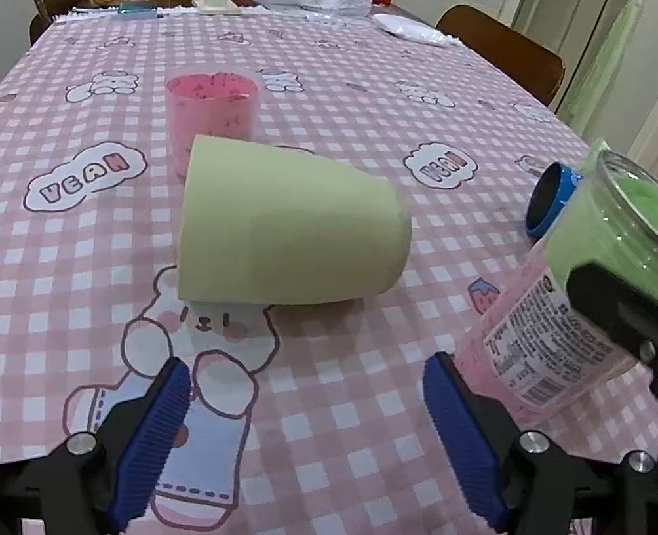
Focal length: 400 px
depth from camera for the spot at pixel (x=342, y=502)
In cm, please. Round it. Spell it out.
fifteen centimetres
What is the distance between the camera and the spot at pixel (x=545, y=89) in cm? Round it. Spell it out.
seventy-three centimetres
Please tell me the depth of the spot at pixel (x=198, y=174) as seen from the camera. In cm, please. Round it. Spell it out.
fifteen centimetres
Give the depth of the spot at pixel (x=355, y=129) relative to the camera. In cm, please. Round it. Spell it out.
thirty-six centimetres
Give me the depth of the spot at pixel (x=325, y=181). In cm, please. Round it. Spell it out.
seventeen centimetres
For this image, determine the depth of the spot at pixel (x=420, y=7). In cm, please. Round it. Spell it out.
one hundred eighteen centimetres
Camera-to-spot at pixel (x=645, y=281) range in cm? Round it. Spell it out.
ten centimetres
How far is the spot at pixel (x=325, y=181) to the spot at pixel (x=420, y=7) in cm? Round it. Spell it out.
one hundred thirty-seven centimetres
